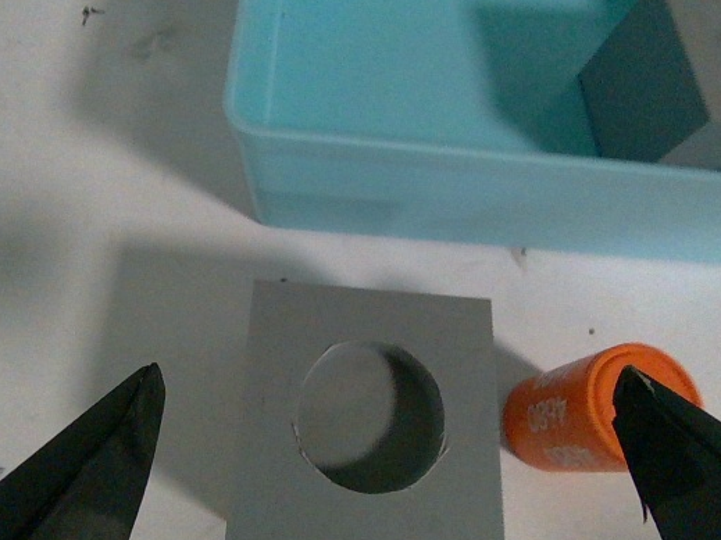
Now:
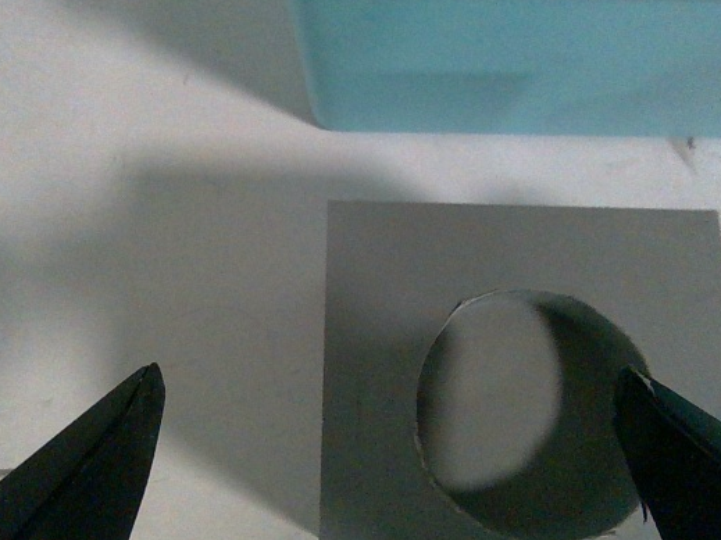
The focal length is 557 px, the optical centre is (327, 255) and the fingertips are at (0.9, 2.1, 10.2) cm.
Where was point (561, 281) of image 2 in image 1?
[395, 337]
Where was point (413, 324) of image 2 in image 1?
[300, 358]
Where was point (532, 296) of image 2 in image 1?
[376, 345]
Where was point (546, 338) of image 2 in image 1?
[386, 372]
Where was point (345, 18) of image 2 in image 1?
[280, 166]
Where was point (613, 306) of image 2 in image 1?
[423, 354]
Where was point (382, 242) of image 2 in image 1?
[284, 307]
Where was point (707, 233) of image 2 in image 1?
[482, 313]
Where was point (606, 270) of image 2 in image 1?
[421, 331]
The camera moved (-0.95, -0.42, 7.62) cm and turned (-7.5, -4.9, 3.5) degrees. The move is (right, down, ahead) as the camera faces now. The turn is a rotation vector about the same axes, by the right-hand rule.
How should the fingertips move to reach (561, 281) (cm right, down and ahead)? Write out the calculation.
Same point in image 1: (395, 337)
Lens distortion: small
Without the rotation = (395, 337) rotated by (7.5, 4.9, -3.5) degrees = (446, 258)
Shift in x = 446 - 561 = -115 px
Pixels from centre = 446 - 327 = 119 px
Depth = (focal length * move right - pixels from centre * move ahead) / shift = (557 * (-0.95) - 119 * 7.62) / (-115) = (-529.15 - 906.78) / (-115) = -1435.93 / (-115) = 12.5 cm
Right of the camera = (x - centre x) * depth / focal length = (561 - 327) * 12.5 / 557 = 5.3 cm
Down from the camera = (y - centre y) * depth / focal length = (281 - 255) * 12.5 / 557 = 0.6 cm
Offset = (right, down, depth) - fingertips = (5.3, 0.6, 12.5) - (0.9, 2.1, 10.2) = (4.4, -1.5, 2.3) cm
Between the fingers? no
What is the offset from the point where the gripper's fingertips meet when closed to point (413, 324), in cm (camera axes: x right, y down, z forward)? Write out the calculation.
Same point in image 1: (300, 358)
Lens distortion: small
Without the rotation = (300, 358) rotated by (7.5, 4.9, -3.5) degrees = (352, 284)
Shift in x = 352 - 413 = -61 px
Pixels from centre = 352 - 327 = 25 px
Depth = (focal length * move right - pixels from centre * move ahead) / shift = (557 * (-0.95) - 25 * 7.62) / (-61) = (-529.15 - 190.5) / (-61) = -719.65 / (-61) = 11.8 cm
Right of the camera = (x - centre x) * depth / focal length = (413 - 327) * 11.8 / 557 = 1.8 cm
Down from the camera = (y - centre y) * depth / focal length = (324 - 255) * 11.8 / 557 = 1.5 cm
Offset = (right, down, depth) - fingertips = (1.8, 1.5, 11.8) - (0.9, 2.1, 10.2) = (0.9, -0.6, 1.6) cm
Between the fingers? no
